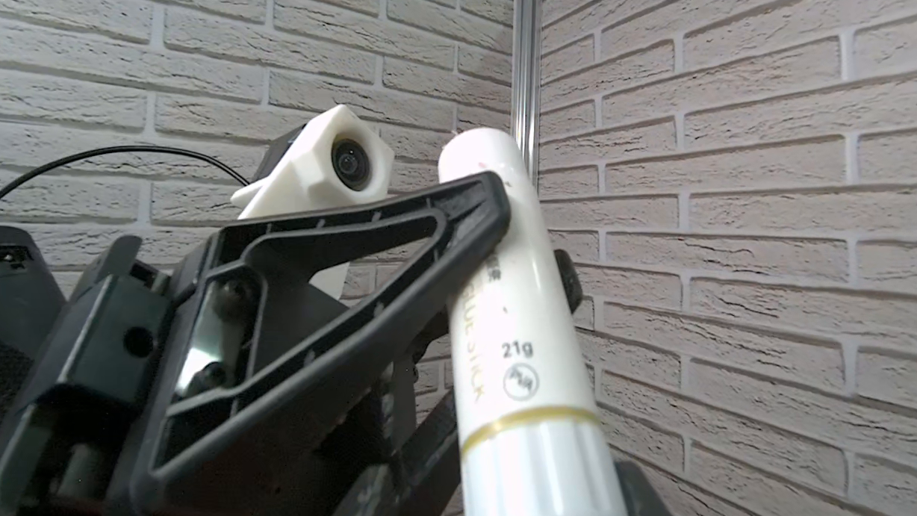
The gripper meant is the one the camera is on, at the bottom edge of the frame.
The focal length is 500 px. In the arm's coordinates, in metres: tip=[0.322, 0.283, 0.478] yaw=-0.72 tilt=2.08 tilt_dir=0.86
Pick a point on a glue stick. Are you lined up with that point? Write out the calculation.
Glue stick: at (526, 372)
Going straight down, the gripper lands at: (507, 494)
Error right in the picture ≈ 0.002 m
Error up in the picture ≈ -0.011 m (as if seen from straight overhead; perspective puts the point's pixel above the landing spot)
Picture right, in the arm's axes = (cos(yaw), sin(yaw)) = (cos(-0.72), sin(-0.72)) = (0.752, -0.659)
Picture up, in the arm's axes = (-sin(yaw), cos(yaw)) = (0.659, 0.752)
Move = error right · picture right + error up · picture up = 0.002 · (0.752, -0.659) + (-0.011) · (0.659, 0.752) = (-0.006, -0.010) m
Target = tip + move = (0.322, 0.283) + (-0.006, -0.010) = (0.316, 0.273) m
Length of the move = √((-0.006)² + (-0.010)²) = 0.012 m
Lined up (within 0.02 m)? 0.012 < 0.02, so yes
